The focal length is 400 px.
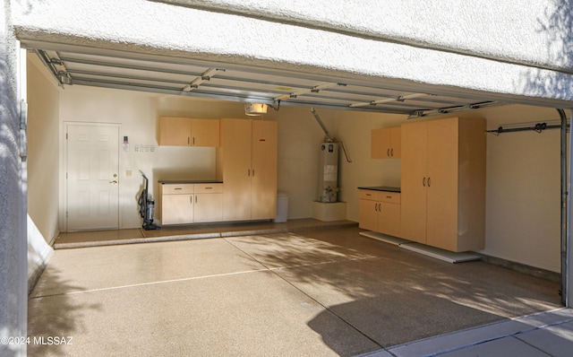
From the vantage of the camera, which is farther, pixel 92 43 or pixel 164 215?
pixel 164 215

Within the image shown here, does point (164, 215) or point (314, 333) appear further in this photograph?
point (164, 215)

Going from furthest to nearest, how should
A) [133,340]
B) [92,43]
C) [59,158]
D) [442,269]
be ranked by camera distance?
[59,158] → [442,269] → [133,340] → [92,43]

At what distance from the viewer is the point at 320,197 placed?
9945 mm

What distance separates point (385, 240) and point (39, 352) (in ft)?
19.1

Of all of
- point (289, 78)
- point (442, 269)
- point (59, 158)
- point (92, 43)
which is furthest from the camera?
point (59, 158)

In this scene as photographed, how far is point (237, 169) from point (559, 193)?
5.76 meters

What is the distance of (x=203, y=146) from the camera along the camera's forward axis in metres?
8.65

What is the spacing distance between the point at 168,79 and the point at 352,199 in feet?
19.5

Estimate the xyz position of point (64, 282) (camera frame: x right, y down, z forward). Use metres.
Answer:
(-2.72, 1.26, 4.90)

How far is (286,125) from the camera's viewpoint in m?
9.74

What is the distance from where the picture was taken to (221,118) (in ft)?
28.2

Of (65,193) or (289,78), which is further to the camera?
(65,193)

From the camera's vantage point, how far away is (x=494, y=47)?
10.4 ft

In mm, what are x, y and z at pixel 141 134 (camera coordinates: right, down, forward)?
(-2992, -899, 8305)

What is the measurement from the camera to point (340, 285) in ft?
16.1

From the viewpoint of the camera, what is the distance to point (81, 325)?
143 inches

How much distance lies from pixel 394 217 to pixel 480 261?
1.63 metres

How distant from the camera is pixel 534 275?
5.47 meters

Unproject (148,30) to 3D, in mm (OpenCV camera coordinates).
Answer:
(-700, -746, 2031)

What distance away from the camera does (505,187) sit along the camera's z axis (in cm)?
601

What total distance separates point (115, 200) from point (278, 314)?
17.9 ft

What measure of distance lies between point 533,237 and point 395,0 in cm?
445
